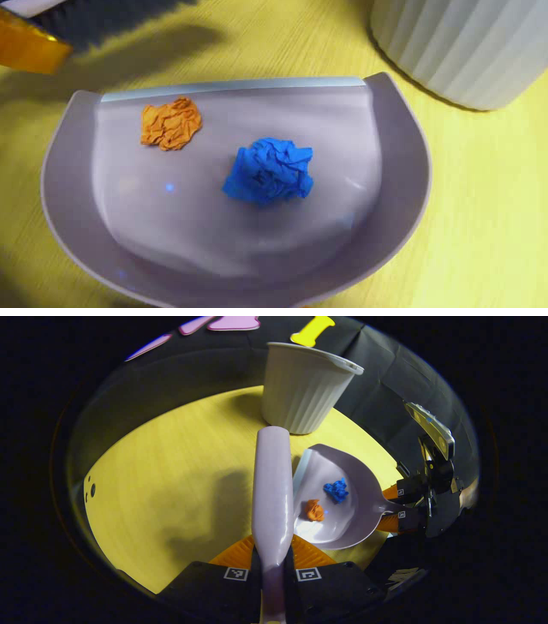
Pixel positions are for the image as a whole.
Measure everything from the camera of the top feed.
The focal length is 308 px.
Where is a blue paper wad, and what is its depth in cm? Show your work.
Pixel: (269, 171)
Edge pixels: (233, 161), (312, 184)
Size in pixels = sqrt((312 - 233)^2 + (184 - 161)^2) = 82 px
Actual size: about 4.7 cm
Distance = focal length * actual size / size in pixels = 308 * 4.7 / 82 = 17.7 cm
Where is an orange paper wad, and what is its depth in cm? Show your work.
Pixel: (170, 122)
Edge pixels: (141, 122), (202, 122)
Size in pixels = 202 - 141 = 61 px
Actual size: about 4.0 cm
Distance = focal length * actual size / size in pixels = 308 * 4.0 / 61 = 20.2 cm
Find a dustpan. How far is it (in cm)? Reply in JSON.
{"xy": [177, 230], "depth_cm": 17.2}
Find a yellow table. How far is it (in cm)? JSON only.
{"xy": [479, 275], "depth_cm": 13.8}
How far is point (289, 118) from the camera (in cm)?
18.7
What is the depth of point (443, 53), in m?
0.168
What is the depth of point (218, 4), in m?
0.282
